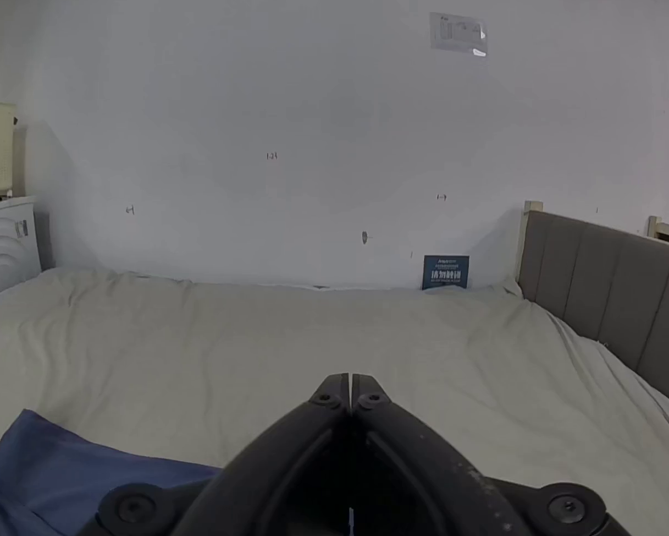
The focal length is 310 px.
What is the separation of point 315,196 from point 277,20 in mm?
695

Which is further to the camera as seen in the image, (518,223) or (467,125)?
(518,223)

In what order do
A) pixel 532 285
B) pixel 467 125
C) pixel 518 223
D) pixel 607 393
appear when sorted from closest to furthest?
pixel 607 393, pixel 532 285, pixel 467 125, pixel 518 223

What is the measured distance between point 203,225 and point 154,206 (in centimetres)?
24.1

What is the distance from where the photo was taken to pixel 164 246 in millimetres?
1163

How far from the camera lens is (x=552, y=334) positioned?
64.5cm

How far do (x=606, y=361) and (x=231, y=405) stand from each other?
739mm

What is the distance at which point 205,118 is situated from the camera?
102.0 centimetres

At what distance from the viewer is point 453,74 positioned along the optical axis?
36.20 inches

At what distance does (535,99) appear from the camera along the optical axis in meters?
0.911

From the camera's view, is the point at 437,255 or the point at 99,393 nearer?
the point at 99,393

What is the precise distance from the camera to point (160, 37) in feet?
3.032

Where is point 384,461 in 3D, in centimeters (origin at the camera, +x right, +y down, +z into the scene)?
(1.2, 4.9, 7.0)

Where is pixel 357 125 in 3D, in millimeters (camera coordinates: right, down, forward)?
(74, -489, 999)

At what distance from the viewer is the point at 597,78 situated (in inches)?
33.08

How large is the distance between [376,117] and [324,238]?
0.468 metres

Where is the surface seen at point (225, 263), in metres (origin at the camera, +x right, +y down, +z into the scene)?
(-0.421, -0.013, 1.160)

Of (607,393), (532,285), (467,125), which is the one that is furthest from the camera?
(467,125)

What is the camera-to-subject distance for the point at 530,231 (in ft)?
3.067

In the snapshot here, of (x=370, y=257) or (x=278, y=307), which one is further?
(x=370, y=257)

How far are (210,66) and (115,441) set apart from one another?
1.192 meters

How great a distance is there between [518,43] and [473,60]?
0.769 feet

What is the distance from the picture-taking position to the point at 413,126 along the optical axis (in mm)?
987
